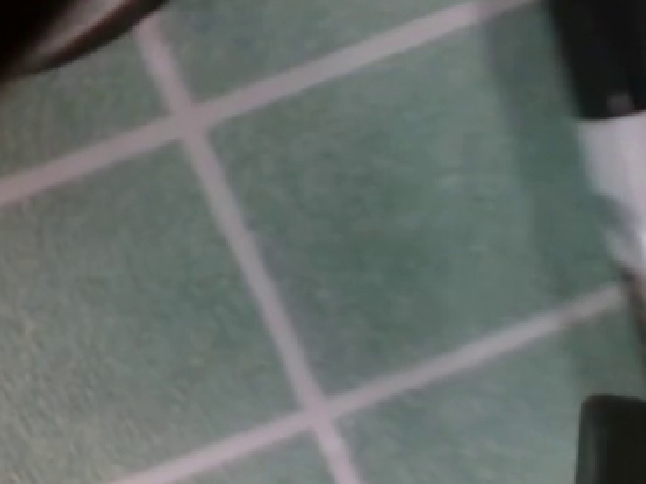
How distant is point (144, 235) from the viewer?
12.5 cm

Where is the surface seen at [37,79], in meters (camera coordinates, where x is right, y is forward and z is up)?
(-0.032, 0.122, 0.018)

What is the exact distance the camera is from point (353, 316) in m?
0.13

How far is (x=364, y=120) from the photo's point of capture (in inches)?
4.84

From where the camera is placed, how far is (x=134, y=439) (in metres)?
0.13

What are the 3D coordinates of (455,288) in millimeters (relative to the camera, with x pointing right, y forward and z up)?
(16, 128, -6)

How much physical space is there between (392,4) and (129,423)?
0.06 meters

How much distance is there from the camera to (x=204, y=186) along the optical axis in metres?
0.12

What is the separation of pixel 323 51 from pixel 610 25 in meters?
0.03

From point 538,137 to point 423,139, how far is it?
1.4 centimetres

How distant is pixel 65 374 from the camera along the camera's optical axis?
0.420ft

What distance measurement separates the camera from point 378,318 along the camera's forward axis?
12.8 centimetres

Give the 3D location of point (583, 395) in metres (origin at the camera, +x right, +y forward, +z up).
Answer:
(0.033, 0.131, -0.019)

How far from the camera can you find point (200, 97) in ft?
0.40

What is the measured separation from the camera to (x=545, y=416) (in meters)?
0.13

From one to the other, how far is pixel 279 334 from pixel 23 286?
0.098ft

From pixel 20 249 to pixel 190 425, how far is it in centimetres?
2.9
